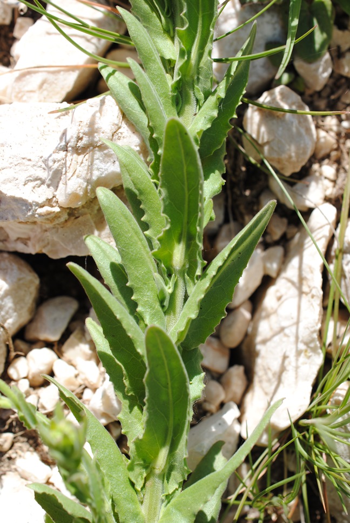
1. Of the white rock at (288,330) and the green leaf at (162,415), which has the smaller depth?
The green leaf.
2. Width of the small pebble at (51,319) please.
9 millimetres.
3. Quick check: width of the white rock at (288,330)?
19 millimetres.
